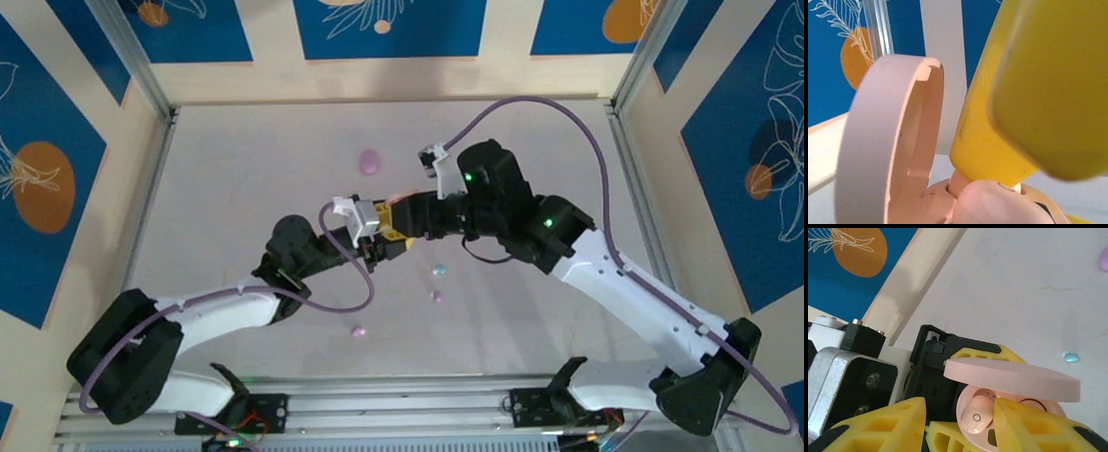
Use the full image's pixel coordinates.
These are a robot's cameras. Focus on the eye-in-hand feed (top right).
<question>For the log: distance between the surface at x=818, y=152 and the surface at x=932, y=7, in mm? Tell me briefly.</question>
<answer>Looks like 423 mm.</answer>
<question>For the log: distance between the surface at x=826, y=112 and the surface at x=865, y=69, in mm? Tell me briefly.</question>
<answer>Looks like 161 mm.</answer>
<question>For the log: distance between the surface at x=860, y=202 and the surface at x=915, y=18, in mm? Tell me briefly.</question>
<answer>Looks like 749 mm.</answer>
